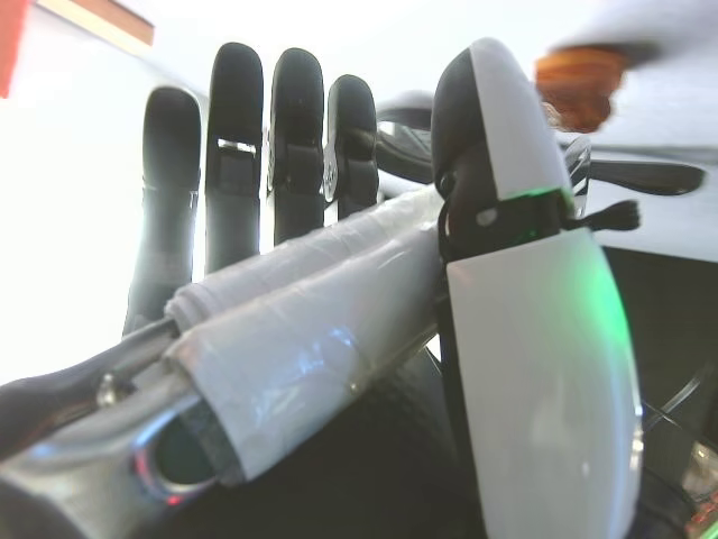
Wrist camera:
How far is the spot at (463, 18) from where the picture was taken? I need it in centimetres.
about 17.0 cm
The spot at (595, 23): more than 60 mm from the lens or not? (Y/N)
Y
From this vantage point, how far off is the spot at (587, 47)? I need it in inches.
about 6.5 in
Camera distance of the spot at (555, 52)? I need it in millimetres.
about 173 mm
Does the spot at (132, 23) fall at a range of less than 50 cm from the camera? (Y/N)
Y
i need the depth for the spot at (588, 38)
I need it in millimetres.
about 161 mm
